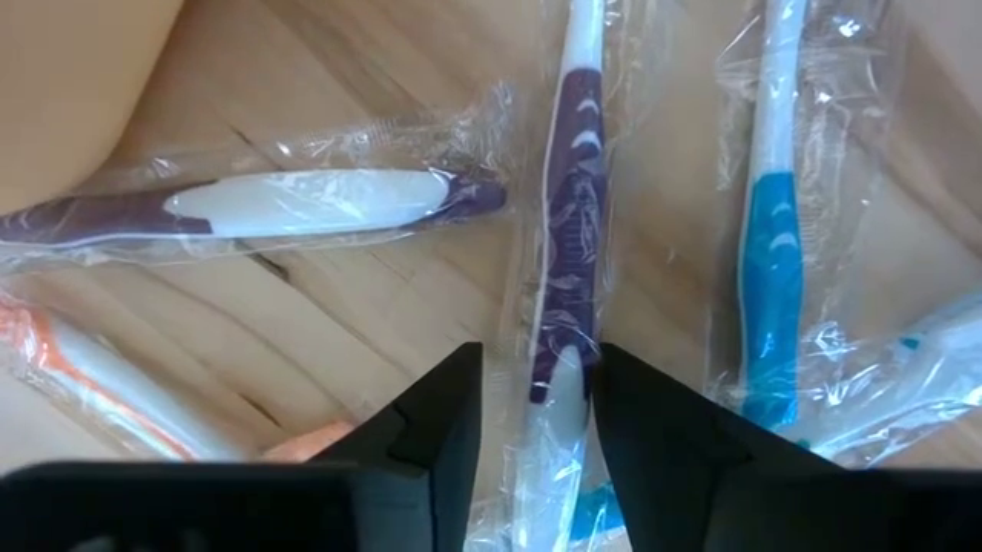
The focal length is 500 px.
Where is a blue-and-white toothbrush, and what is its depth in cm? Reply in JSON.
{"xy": [772, 261], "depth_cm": 9.2}
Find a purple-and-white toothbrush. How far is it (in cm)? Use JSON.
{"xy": [312, 201], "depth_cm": 10.5}
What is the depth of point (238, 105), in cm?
10.2
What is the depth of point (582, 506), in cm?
11.3
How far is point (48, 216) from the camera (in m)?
0.112
